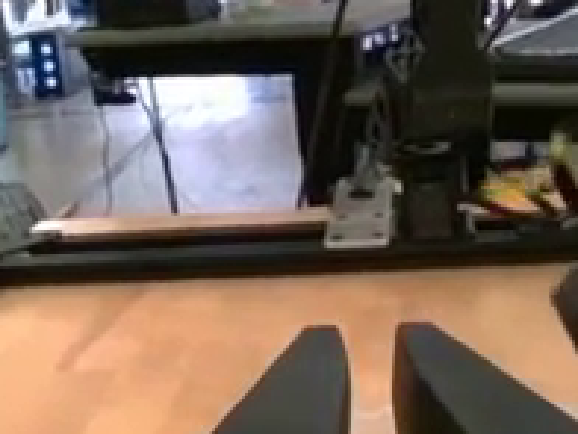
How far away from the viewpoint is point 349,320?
66.6 centimetres

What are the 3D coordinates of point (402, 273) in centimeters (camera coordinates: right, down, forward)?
(8.6, 4.2, 73.5)

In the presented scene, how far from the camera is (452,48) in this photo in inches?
25.80

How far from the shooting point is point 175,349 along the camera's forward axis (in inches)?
25.33

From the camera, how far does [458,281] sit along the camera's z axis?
2.335 feet

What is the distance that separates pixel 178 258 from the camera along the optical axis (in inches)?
30.61

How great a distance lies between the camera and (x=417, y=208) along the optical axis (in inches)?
29.12

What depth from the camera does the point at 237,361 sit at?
0.62m

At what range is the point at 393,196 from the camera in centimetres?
83.0

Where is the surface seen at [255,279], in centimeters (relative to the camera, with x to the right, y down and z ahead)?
(-2.7, 4.8, 75.8)

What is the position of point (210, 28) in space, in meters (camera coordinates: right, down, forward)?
(-0.105, -0.251, 1.263)

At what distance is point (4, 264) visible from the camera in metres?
0.80
